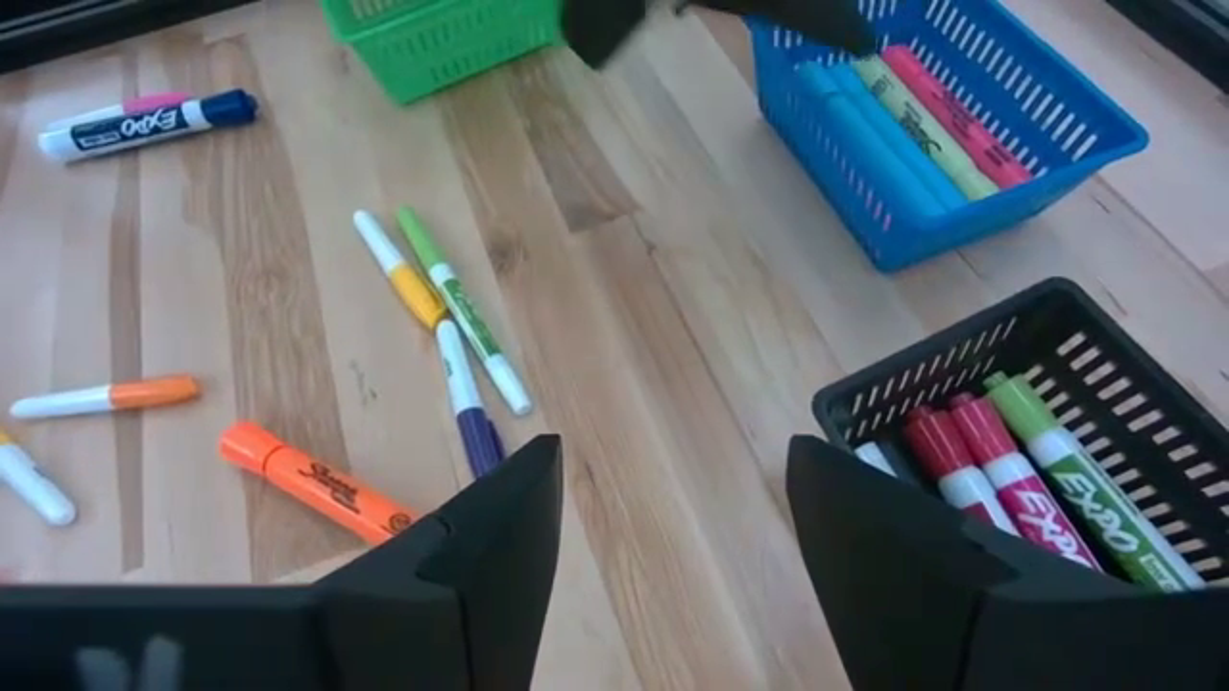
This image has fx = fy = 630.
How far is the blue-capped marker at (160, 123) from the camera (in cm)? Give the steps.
Real size ≈ 12.5 cm
Edges: (42, 149), (256, 103)
Size in the image = √((256 − 42)² + (149 − 103)²) = 219 px
Depth = focal length × real size ÷ size in the image = 630 × 12.5 ÷ 219 = 36.0 cm
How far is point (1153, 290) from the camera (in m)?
0.283
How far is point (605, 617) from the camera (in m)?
0.236
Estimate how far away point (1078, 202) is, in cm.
30.8
